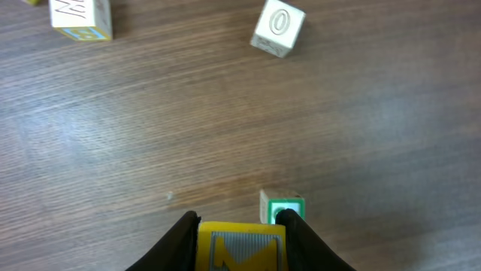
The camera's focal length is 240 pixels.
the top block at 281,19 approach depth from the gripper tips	0.130 m
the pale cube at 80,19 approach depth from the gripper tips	0.118 m
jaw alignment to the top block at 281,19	0.031 m to the right, 0.070 m up
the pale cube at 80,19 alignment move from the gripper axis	0.112 m to the left, 0.071 m up
